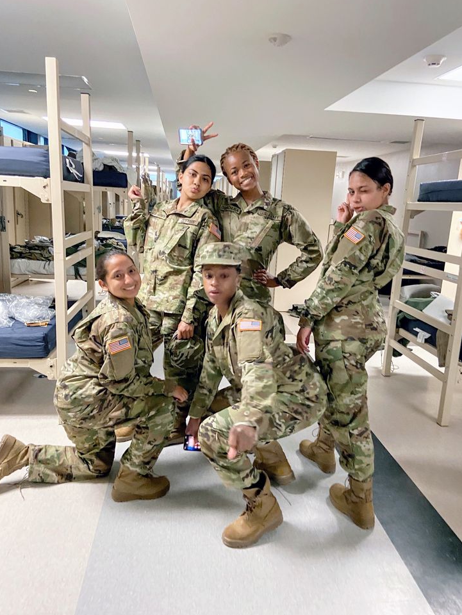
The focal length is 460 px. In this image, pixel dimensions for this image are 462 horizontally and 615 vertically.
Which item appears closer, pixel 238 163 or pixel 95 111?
pixel 238 163

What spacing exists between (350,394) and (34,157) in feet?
7.25

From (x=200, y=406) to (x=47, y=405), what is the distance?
4.93 ft

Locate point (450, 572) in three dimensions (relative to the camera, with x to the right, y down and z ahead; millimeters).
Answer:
(883, 1068, 1844)

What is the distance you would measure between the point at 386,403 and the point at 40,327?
2497 mm

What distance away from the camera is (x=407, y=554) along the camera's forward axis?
1.93 metres

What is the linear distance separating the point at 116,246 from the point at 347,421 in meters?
3.92

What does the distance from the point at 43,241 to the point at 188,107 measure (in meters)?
2.45

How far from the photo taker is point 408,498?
2312 mm

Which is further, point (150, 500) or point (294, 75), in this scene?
point (294, 75)

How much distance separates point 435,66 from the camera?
4404 mm

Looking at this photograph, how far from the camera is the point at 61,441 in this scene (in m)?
2.70

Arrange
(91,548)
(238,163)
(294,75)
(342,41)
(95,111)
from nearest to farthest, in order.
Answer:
(91,548) < (238,163) < (342,41) < (294,75) < (95,111)

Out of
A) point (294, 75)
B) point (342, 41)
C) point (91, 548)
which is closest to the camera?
point (91, 548)

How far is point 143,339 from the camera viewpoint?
87.3 inches

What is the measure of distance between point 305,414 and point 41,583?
1.21 m

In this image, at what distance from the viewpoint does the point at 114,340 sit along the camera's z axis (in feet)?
6.65

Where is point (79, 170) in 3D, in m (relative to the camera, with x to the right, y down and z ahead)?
(-1.14, -1.03, 3.44)

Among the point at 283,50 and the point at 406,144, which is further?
the point at 406,144

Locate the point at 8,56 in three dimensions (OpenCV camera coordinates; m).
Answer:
(-2.31, -2.61, 4.77)

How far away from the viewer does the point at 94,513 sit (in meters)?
2.09

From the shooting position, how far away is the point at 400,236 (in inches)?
80.9

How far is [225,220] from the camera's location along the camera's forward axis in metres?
2.56
